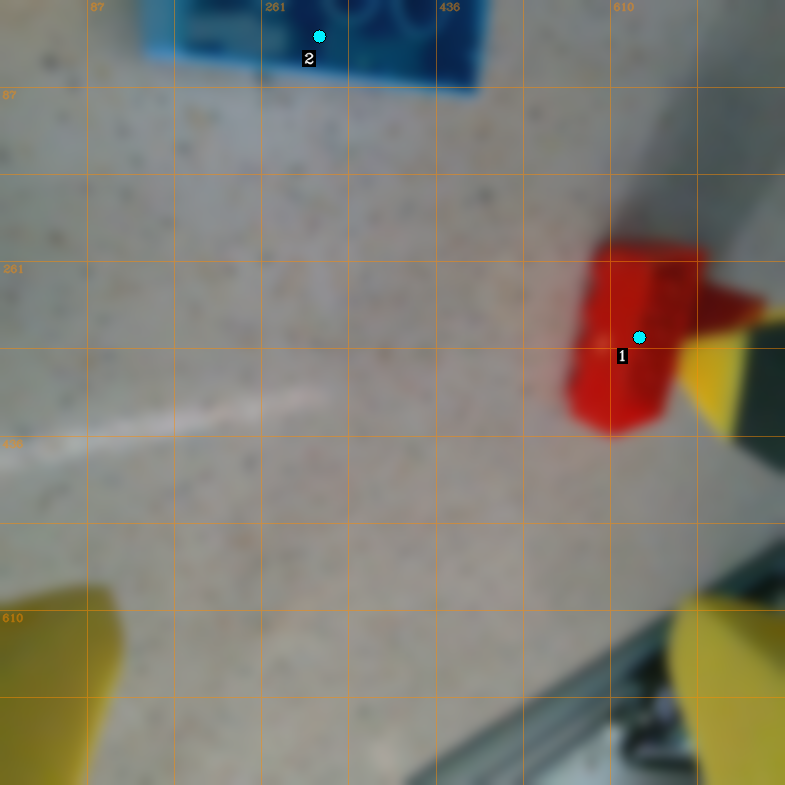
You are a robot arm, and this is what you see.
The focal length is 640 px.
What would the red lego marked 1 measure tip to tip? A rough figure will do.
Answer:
7 centimetres
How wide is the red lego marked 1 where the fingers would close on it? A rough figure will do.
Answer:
3 centimetres
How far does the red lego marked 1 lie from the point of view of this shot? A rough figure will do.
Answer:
21 centimetres
